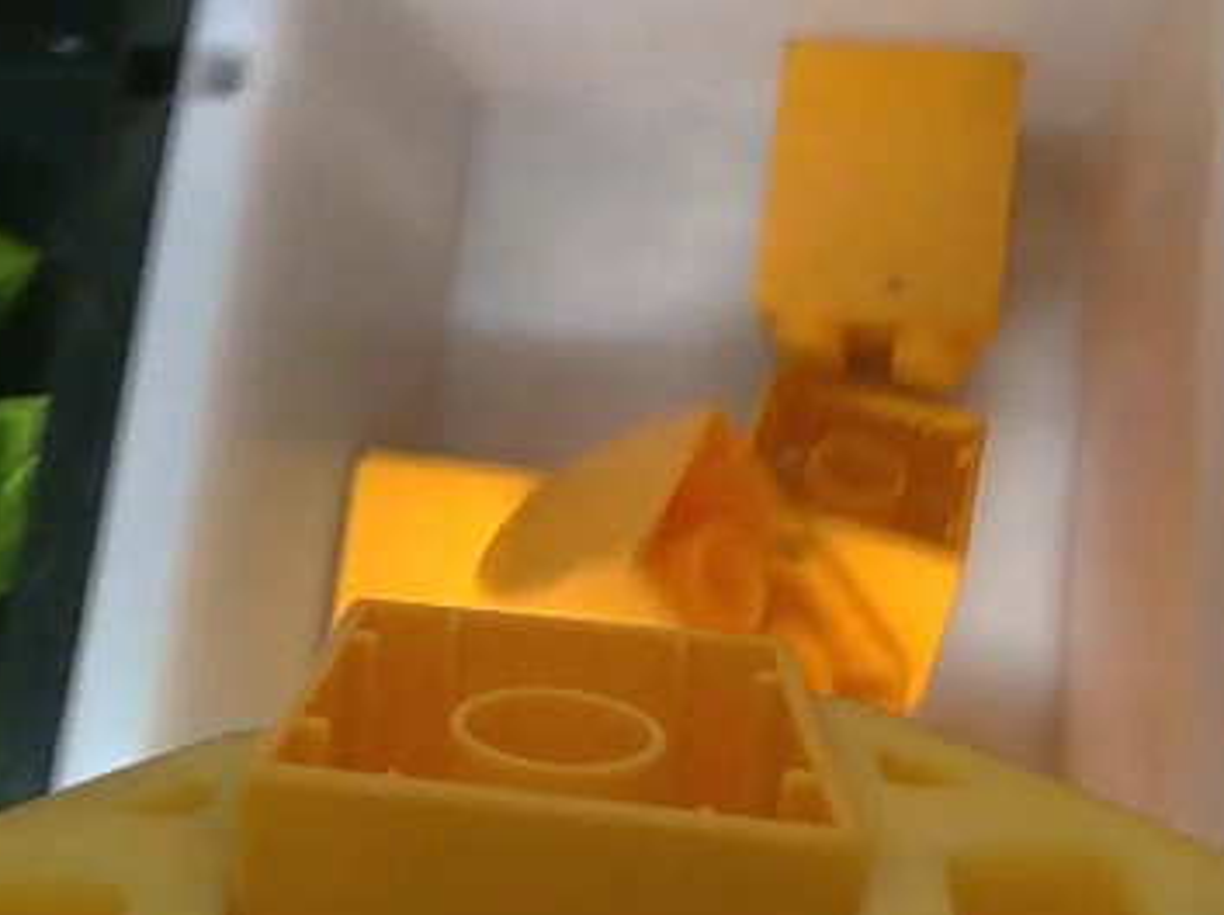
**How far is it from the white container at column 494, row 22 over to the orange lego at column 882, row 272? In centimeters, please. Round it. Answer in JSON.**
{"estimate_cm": 7}

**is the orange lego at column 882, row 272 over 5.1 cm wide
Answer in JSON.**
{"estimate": false}

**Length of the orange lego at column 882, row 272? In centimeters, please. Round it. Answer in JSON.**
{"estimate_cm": 5}

